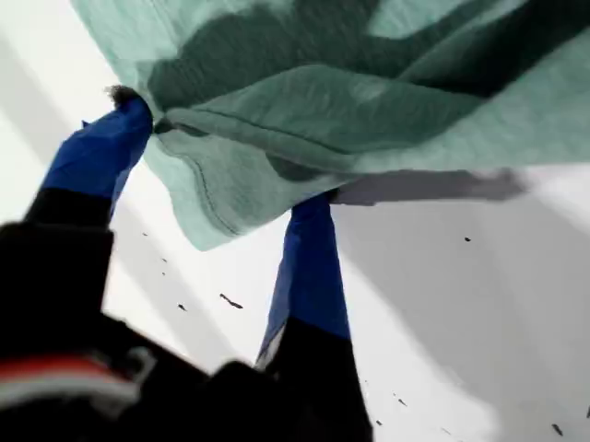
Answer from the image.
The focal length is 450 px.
Relative to the camera, the surface at (394, 421) sits at a depth of 215 mm.
Along the camera's viewing axis, the surface at (586, 292) is 131 mm out.
As far as I can tell, the surface at (522, 316) is 146 mm from the camera.
The distance from the camera to the surface at (510, 314) is 148 mm.
